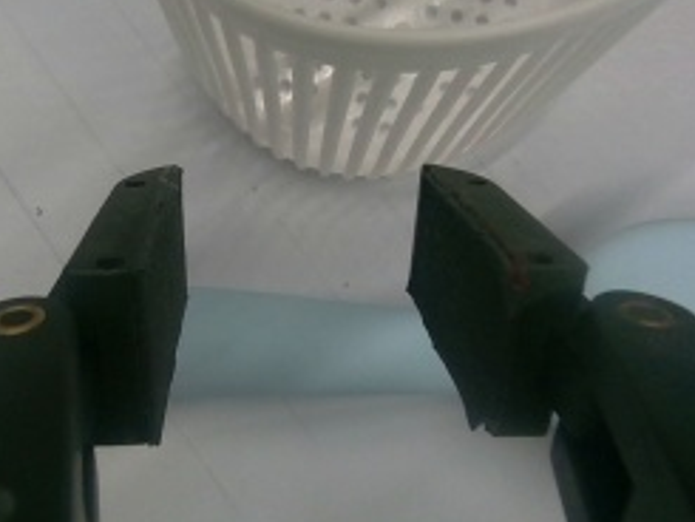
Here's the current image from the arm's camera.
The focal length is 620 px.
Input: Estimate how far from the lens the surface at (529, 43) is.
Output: 10.6 cm
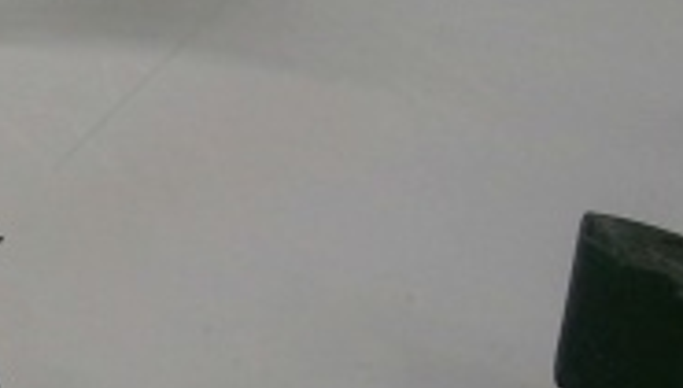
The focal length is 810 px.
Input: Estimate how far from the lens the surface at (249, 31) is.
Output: 28.5 cm
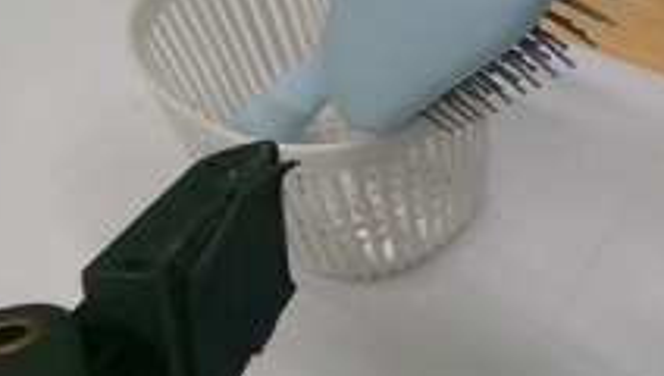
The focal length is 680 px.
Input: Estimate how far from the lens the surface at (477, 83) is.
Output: 16.9 cm
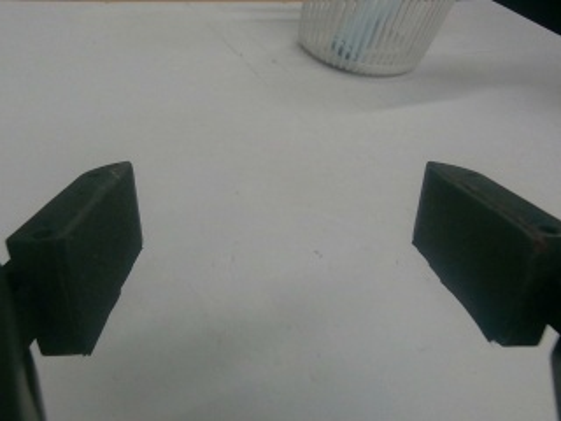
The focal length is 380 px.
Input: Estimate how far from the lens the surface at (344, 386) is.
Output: 14.8 cm
